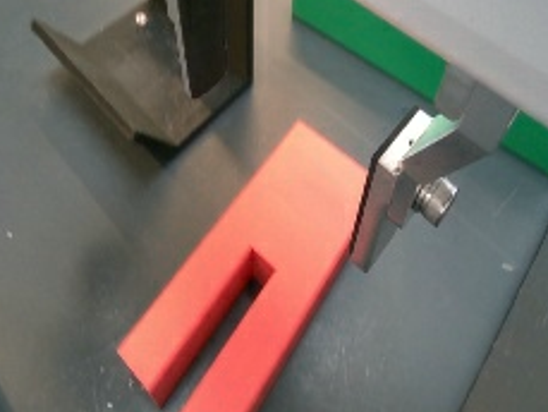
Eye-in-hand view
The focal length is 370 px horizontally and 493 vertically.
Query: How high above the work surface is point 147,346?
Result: 24 millimeters
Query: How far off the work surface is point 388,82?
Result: 0 millimeters
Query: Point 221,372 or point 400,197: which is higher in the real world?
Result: Point 400,197
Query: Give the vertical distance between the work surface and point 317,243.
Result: 24 millimeters
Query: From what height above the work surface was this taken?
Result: 198 millimeters
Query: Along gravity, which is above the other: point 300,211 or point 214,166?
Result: Point 300,211
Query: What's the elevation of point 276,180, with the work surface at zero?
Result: 24 millimeters
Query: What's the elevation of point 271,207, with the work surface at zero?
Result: 24 millimeters
